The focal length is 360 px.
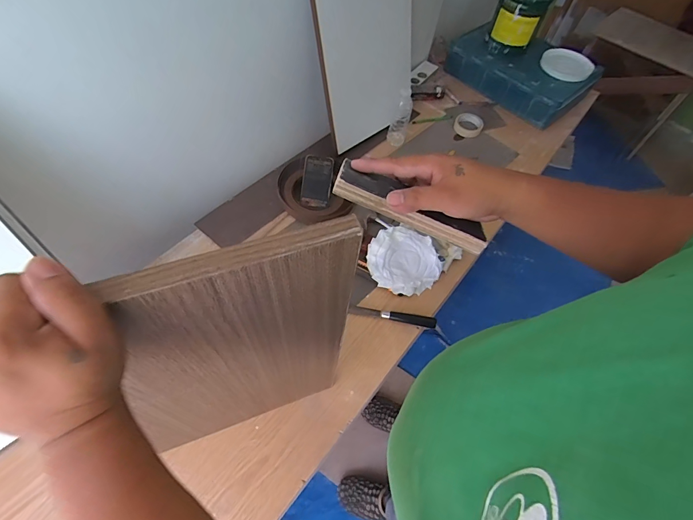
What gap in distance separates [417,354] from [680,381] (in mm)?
1330

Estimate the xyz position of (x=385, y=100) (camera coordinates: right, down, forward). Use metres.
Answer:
(0.169, -0.687, 1.537)

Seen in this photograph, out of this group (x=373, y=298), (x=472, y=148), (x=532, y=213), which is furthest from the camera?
(x=472, y=148)

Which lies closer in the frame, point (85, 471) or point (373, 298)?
point (85, 471)

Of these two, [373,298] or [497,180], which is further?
[373,298]

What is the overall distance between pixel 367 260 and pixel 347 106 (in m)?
0.99

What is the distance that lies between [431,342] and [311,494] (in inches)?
27.68

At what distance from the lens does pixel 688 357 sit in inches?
7.01

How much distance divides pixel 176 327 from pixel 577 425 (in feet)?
0.97

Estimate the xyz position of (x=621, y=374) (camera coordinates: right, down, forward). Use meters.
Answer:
(0.153, 0.064, 0.198)

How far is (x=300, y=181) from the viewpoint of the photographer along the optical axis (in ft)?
3.29

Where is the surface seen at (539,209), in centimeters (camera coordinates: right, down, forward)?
(19.3, -5.0, 35.7)

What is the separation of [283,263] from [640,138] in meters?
2.69

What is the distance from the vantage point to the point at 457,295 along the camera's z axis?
4.909 feet

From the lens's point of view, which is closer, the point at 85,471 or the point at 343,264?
the point at 85,471

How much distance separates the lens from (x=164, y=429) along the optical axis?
645mm

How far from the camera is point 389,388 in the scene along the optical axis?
4.454ft

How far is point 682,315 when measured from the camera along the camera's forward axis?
0.19m

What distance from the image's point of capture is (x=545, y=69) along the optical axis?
1247 mm

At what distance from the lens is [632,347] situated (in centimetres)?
20.2

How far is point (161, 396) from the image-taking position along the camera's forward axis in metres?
0.43

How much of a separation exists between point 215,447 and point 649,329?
69.9 cm

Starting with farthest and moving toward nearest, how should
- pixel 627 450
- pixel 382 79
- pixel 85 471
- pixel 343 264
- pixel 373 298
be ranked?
1. pixel 382 79
2. pixel 373 298
3. pixel 343 264
4. pixel 85 471
5. pixel 627 450
